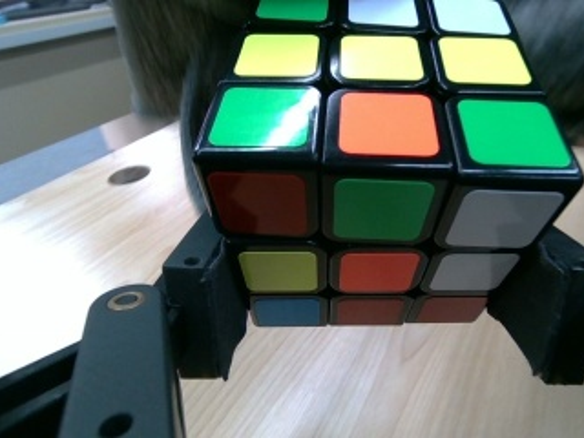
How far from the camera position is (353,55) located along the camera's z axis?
0.065 meters

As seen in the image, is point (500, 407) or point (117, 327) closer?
point (117, 327)

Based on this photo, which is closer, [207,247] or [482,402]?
[207,247]

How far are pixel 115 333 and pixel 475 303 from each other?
0.068 m

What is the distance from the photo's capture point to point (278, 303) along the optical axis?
0.086 m

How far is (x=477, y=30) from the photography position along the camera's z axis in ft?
0.227

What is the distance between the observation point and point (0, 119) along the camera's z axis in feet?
4.613

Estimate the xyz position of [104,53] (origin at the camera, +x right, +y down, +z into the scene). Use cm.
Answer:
(-74.9, -66.7, 165.6)

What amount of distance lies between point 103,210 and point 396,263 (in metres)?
0.420

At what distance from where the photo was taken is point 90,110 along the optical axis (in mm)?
1654

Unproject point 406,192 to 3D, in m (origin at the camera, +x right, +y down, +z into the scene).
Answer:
(0.016, -0.004, 0.055)

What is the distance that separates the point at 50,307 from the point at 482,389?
12.08 inches

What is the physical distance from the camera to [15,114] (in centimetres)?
143.9

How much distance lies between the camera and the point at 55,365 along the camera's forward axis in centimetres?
6.3

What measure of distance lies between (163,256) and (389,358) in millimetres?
212

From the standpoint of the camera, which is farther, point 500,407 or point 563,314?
point 500,407

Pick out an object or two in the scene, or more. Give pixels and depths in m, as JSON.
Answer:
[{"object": "cube", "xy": [376, 156], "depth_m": 0.052}]

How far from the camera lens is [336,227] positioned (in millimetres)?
62
